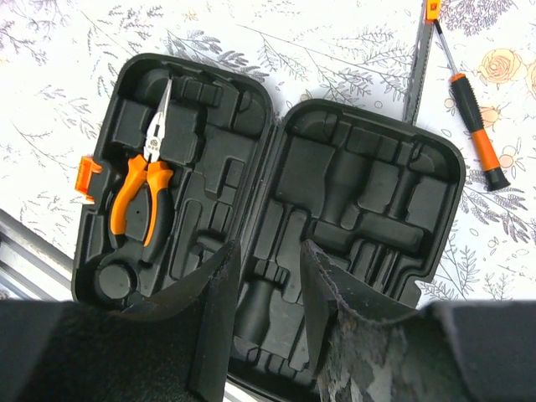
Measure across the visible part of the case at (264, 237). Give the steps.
Real size ≈ 29.5 cm
Endpoints: (88, 178), (417, 288)
Size in pixels = √((417 − 88)² + (288 − 178)²) = 347 px
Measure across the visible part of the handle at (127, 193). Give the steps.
Real size ≈ 7.7 cm
Endpoints: (114, 233), (141, 156)
Size in pixels = √((141 − 114)² + (233 − 156)²) = 82 px
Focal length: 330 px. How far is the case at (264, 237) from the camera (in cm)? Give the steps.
Distance from the camera = focal length × real size ÷ size in pixels = 330 × 29.5 ÷ 347 = 28.1 cm
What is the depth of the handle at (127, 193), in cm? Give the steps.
Distance from the camera = focal length × real size ÷ size in pixels = 330 × 7.7 ÷ 82 = 31.0 cm
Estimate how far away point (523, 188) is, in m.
0.257
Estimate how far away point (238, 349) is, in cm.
30.6
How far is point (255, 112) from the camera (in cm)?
28.6
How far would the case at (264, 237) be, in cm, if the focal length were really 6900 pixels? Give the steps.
Distance from the camera = focal length × real size ÷ size in pixels = 6900 × 29.5 ÷ 347 = 586.6 cm
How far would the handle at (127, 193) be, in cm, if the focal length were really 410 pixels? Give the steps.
Distance from the camera = focal length × real size ÷ size in pixels = 410 × 7.7 ÷ 82 = 38.5 cm
